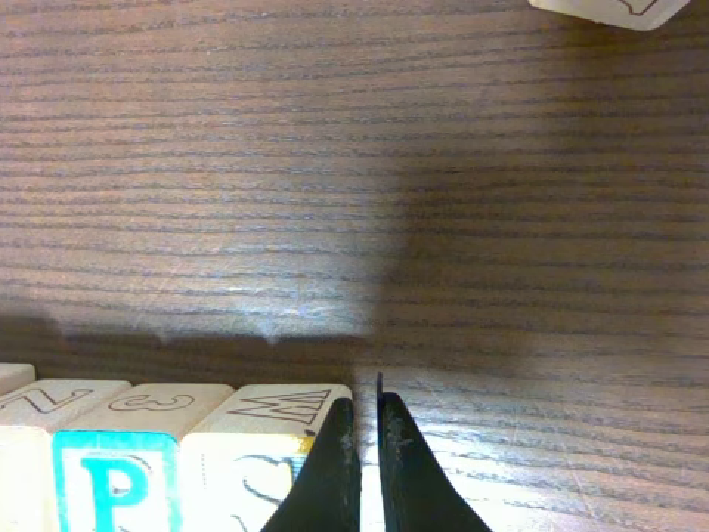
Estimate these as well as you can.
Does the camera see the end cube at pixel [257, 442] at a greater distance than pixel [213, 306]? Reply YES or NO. NO.
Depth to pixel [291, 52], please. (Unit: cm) Approx. 11.5 cm.
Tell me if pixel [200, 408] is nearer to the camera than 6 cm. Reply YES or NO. NO.
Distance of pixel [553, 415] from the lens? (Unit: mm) Approx. 112 mm.
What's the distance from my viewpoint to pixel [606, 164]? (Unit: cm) Approx. 10.6 cm.
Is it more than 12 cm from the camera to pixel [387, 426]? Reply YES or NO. NO.
